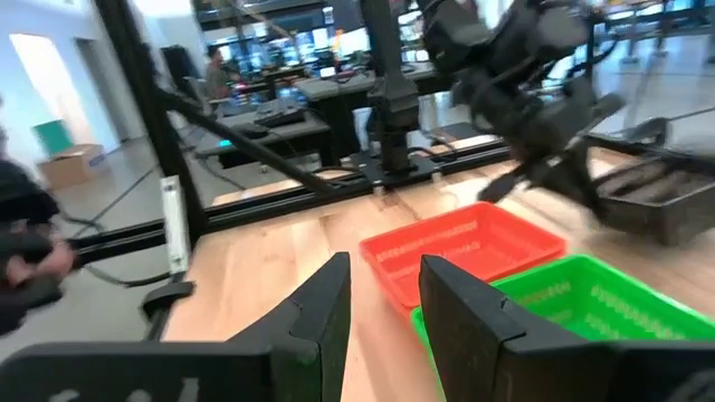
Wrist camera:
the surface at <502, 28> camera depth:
367 mm
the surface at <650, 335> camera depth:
240 mm
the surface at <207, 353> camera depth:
35 mm
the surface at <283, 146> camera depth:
909 mm
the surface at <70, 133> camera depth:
4893 mm
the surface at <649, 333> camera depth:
240 mm
